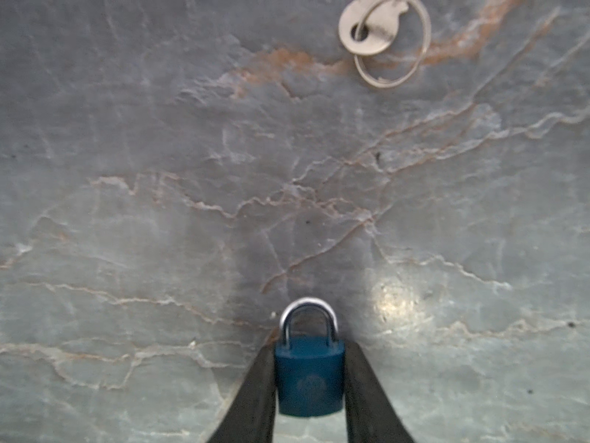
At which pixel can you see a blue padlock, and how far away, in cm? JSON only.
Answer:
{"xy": [308, 379], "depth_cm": 8.2}

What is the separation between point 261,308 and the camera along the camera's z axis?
0.311 ft

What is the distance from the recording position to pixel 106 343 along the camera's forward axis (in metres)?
0.101

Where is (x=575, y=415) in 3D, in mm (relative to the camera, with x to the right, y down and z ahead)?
(116, 75, 99)

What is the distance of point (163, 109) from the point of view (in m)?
0.081

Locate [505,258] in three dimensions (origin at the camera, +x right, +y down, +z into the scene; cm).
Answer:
(7.5, 1.2, 8.6)

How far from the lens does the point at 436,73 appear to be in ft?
0.244

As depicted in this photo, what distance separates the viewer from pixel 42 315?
10.0 centimetres

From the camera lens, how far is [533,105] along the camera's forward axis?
0.075 m

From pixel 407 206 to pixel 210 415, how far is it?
11.2 centimetres

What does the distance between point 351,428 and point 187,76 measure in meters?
0.115

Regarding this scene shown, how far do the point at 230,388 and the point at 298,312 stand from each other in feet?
0.141

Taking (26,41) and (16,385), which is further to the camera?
(16,385)

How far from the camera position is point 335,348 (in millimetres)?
87

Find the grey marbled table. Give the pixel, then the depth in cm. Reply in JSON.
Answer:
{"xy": [138, 192], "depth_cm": 8.7}

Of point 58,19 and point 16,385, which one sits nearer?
point 58,19

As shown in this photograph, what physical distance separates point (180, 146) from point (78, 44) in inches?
1.57

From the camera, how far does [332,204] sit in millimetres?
85

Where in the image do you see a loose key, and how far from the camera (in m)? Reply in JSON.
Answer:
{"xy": [375, 34], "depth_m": 0.071}
